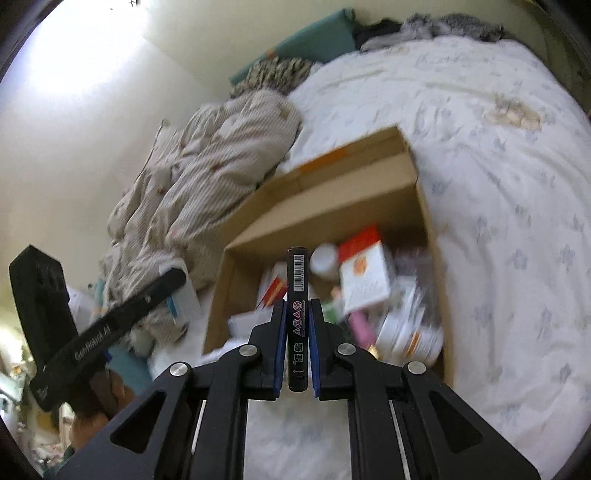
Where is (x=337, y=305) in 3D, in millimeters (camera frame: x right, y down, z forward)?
(43, 64, 235)

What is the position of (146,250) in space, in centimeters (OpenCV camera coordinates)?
(-35.8, 1.0, 45.5)

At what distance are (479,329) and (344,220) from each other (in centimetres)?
19.6

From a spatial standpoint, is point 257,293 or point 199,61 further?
point 199,61

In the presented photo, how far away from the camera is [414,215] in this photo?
0.22 meters

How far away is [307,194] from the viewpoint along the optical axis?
385 mm

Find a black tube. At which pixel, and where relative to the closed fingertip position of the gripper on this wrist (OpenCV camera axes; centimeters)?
[297,295], offset (-0.1, -1.3, -2.1)

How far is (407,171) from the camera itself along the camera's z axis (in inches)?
8.51

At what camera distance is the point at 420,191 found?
0.591ft

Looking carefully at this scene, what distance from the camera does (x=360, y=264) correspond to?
24.1cm

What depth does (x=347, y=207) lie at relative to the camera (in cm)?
23.2

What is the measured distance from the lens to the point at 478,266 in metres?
0.19

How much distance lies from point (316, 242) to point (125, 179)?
1527 millimetres

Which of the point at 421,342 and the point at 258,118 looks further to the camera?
the point at 258,118

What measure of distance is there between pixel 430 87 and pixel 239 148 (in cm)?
45.9

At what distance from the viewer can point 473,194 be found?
0.714ft

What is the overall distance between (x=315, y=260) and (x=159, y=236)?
37.5 cm

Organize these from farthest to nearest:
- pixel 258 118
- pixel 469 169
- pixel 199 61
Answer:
pixel 199 61, pixel 258 118, pixel 469 169
